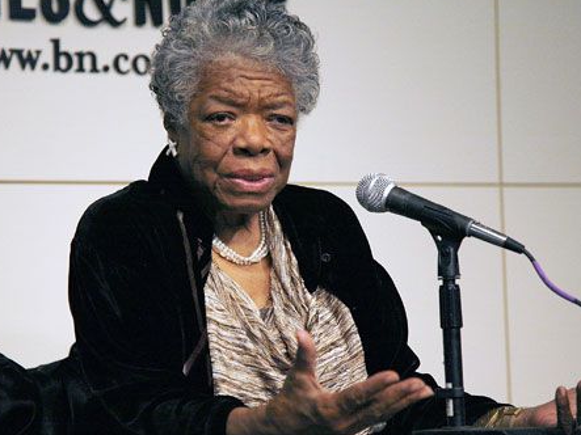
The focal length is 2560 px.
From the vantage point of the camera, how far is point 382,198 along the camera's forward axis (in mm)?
4381

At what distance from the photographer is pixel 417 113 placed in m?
8.97

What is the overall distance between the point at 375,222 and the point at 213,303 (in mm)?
3673

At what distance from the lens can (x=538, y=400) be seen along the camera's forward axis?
9.21 meters

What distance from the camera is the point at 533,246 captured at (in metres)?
9.20

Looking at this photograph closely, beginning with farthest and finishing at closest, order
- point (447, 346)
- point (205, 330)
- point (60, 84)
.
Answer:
1. point (60, 84)
2. point (205, 330)
3. point (447, 346)

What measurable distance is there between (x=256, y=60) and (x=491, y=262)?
4.11 meters

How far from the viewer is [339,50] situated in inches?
346

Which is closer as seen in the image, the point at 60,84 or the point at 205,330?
the point at 205,330

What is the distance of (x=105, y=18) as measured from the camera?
8.14 metres

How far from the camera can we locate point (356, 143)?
8.78 m

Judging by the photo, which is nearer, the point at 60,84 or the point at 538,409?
the point at 538,409

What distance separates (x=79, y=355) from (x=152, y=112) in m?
3.32

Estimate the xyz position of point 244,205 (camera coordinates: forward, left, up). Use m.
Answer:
(5.11, 0.09, 0.02)

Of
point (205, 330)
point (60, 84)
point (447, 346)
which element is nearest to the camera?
point (447, 346)

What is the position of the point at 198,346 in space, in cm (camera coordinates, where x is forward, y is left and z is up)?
(504, 18, -25)

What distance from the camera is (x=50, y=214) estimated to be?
26.5ft

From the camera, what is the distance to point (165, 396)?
474cm

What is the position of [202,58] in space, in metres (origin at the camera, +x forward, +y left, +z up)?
(5.13, 0.18, 0.32)

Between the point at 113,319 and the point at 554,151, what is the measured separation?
15.1 ft

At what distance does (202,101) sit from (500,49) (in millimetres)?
4162

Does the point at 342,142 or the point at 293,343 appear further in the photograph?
the point at 342,142

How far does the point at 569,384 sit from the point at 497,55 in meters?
1.21
